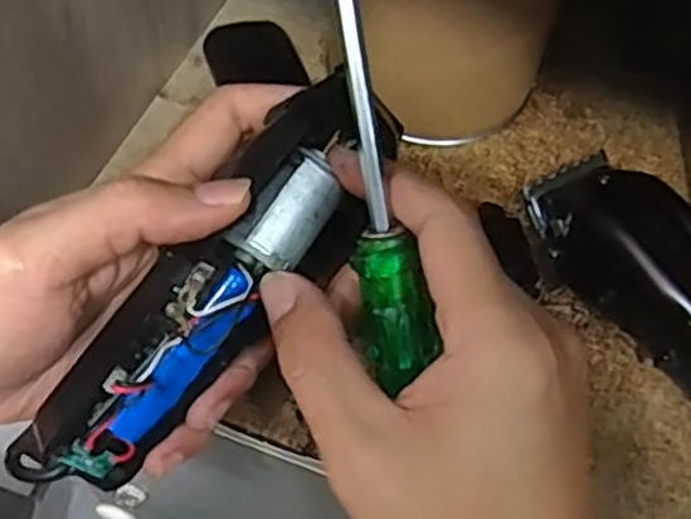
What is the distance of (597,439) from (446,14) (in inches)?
6.88

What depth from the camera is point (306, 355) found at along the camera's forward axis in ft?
0.804

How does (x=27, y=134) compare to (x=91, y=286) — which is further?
(x=27, y=134)

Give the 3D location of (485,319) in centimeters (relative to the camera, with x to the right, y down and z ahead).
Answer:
(3.8, 1.6, 22.3)

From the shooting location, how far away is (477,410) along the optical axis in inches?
8.60

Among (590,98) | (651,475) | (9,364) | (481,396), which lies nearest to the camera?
(481,396)

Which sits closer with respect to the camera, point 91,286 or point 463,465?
point 463,465

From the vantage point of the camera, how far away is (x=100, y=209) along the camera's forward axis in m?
0.232

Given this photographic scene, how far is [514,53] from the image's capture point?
345mm

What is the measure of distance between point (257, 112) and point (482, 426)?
5.15 inches

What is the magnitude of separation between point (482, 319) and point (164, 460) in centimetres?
12.0

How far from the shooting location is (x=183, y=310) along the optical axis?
0.262m

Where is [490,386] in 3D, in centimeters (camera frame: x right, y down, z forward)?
(3.9, 3.4, 21.8)

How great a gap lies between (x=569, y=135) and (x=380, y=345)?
0.616ft

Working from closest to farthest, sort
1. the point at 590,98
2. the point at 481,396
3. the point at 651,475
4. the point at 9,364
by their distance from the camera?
the point at 481,396 → the point at 9,364 → the point at 651,475 → the point at 590,98

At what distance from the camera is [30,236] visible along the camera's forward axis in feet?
0.752

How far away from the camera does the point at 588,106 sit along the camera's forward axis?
0.400 meters

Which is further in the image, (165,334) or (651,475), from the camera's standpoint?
(651,475)

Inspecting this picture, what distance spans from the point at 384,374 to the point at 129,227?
0.090 metres

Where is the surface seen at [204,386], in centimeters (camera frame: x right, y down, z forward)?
(-4.8, 4.3, 27.6)

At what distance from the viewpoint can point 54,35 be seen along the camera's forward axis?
0.295 metres

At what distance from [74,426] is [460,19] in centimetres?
20.6

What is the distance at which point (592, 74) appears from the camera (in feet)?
1.334
